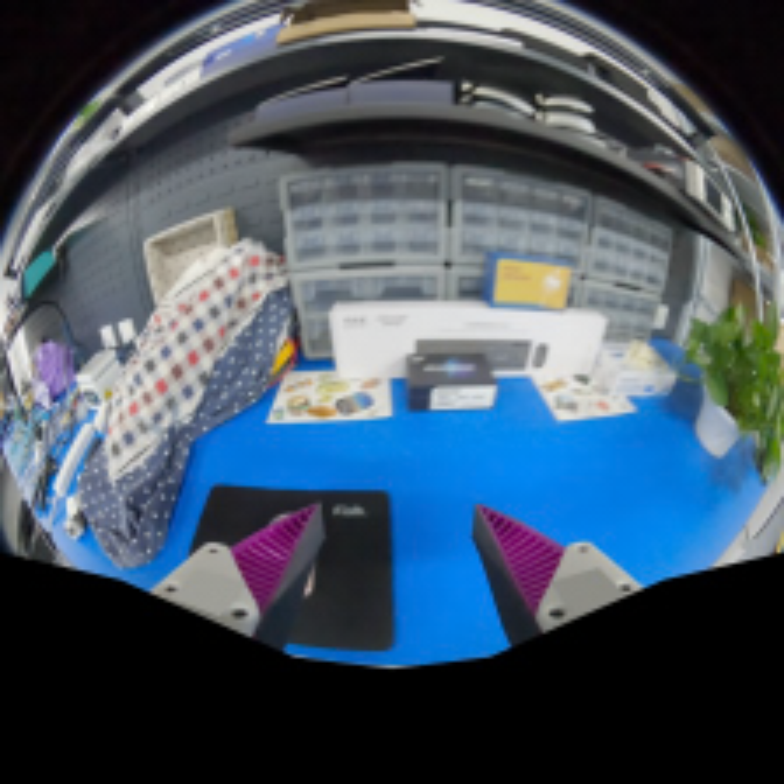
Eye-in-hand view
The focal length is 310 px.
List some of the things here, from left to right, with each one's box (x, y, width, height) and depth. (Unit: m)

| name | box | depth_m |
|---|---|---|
| checkered cloth | [105, 242, 182, 241] | 0.442 |
| black mouse pad | [189, 486, 203, 165] | 0.254 |
| purple object | [231, 504, 87, 108] | 0.096 |
| sticker sheet | [270, 371, 122, 53] | 0.544 |
| long white box | [329, 301, 280, 77] | 0.529 |
| small black box | [406, 354, 91, 56] | 0.487 |
| purple object | [476, 508, 88, 108] | 0.094 |
| yellow box | [486, 256, 84, 52] | 0.460 |
| sticker sheet | [532, 378, 105, 42] | 0.517 |

